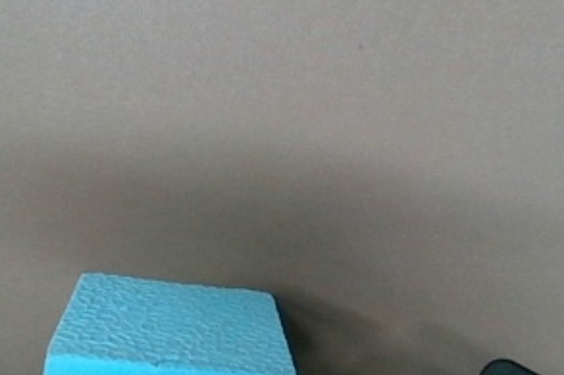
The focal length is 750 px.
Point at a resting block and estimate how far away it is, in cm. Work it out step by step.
Location: (131, 335)
Edges: (55, 337), (282, 332)
Apparent span = √((282 − 55)² + (337 − 332)²) = 227 px
Actual span ≈ 6.0 cm
Distance from the camera = focal length × actual span ÷ apparent span = 750 × 6.0 ÷ 227 = 19.8 cm
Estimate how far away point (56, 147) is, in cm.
21.8
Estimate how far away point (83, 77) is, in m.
0.213
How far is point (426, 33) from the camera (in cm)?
21.4
